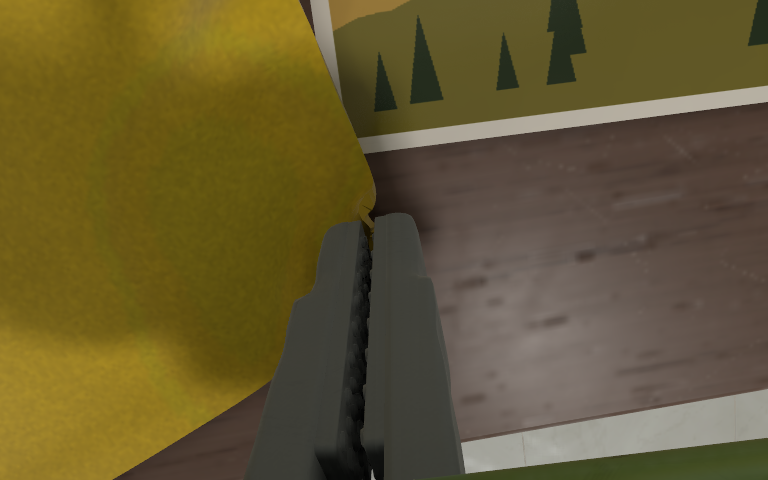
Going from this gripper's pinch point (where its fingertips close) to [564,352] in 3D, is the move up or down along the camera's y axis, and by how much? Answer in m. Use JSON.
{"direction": "down", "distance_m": 0.043}

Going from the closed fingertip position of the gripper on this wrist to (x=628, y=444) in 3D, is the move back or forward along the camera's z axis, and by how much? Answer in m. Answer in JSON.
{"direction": "forward", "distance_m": 0.940}

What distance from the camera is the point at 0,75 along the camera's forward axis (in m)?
0.12

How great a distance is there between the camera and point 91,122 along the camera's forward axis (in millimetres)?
123

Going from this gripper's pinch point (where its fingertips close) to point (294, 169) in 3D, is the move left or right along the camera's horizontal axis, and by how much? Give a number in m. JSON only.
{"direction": "left", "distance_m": 0.023}

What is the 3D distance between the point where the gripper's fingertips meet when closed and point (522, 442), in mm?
1093

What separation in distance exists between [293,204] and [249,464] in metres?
0.08

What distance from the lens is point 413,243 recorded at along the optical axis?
0.11m

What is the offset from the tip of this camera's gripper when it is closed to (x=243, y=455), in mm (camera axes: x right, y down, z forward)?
(-44, 77, 4)

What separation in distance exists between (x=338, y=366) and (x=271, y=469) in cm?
2.0

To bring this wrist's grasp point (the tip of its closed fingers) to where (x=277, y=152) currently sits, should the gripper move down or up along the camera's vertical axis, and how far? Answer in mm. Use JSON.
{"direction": "up", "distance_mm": 18}

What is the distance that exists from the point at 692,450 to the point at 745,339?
0.460 ft

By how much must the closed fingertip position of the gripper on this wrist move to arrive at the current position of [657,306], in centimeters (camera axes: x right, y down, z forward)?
(9.0, 2.8, 0.1)

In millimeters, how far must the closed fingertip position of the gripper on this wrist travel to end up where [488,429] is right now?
79

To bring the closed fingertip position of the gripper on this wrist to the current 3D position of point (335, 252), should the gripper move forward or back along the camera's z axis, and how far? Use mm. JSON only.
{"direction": "back", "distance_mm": 35}

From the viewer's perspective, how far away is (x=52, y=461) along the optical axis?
142mm

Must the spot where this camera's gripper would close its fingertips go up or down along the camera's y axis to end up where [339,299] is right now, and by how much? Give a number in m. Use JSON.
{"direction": "down", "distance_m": 0.019}

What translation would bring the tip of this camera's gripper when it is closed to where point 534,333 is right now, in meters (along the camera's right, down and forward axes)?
(0.050, 0.036, 0.000)

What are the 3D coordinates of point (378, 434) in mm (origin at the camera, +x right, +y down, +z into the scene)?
(-1, 28, 66)

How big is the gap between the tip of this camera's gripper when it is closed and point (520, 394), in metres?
0.07
